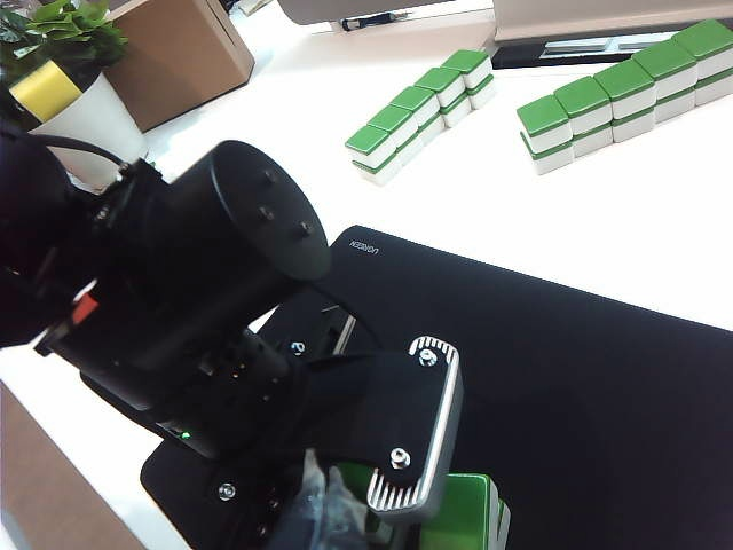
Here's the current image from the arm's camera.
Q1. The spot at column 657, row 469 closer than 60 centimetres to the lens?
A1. yes

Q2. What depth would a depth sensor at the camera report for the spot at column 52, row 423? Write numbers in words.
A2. fifty-two centimetres

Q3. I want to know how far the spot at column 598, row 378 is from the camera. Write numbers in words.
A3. thirty-one centimetres

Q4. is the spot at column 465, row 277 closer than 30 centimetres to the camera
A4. no

